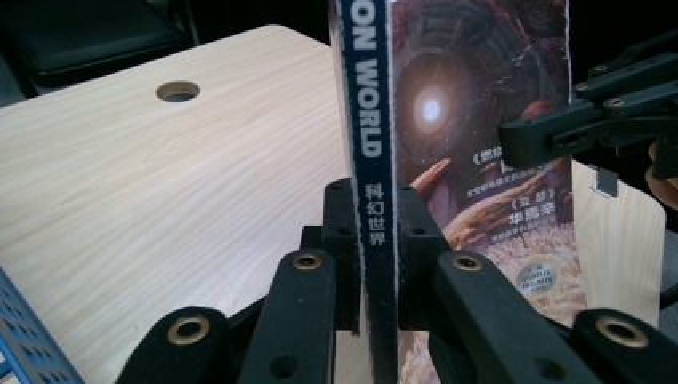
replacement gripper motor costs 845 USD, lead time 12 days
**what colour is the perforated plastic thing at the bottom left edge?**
Blue

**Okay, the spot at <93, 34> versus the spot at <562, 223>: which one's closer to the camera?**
spot at <562, 223>

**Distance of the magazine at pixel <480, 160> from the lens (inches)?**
6.8

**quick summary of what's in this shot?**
A black gripper is holding a science fiction magazine upright by its spine over a light wood table, with another black gripper arm reaching in from the right.

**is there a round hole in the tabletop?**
Yes, there's a round hole in the tabletop towards the upper left.

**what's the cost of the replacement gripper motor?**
845 USD

